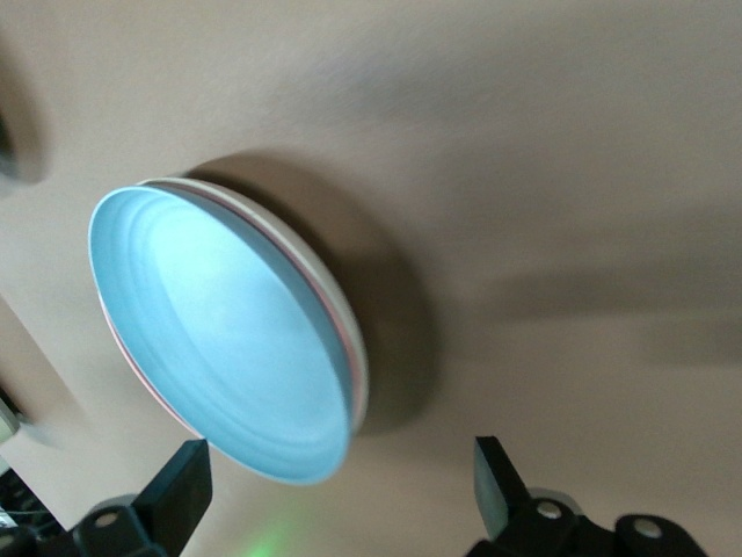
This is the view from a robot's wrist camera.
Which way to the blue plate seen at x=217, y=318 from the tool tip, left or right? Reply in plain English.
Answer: Left, I think.
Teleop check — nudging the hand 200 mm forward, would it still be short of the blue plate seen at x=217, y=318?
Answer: no
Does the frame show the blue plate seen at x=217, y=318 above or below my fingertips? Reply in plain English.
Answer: The blue plate seen at x=217, y=318 appears above the fingertips in the frame.
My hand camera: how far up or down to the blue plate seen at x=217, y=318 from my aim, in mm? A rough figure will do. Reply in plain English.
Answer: Shift 19 mm up to line up.
